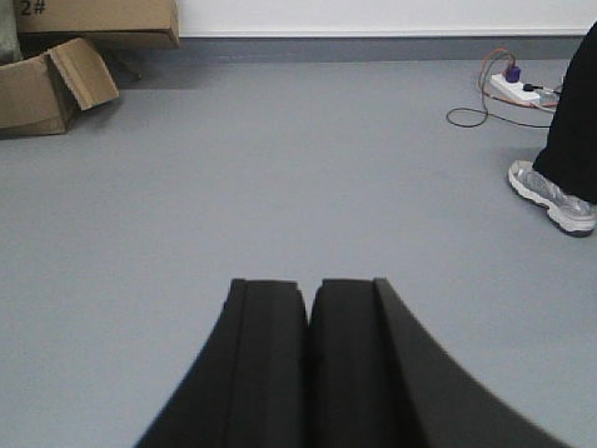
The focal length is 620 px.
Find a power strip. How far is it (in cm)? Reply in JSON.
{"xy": [513, 91], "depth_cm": 228.1}
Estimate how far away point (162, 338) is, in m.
1.287
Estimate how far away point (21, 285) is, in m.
1.411
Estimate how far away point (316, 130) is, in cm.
205.2
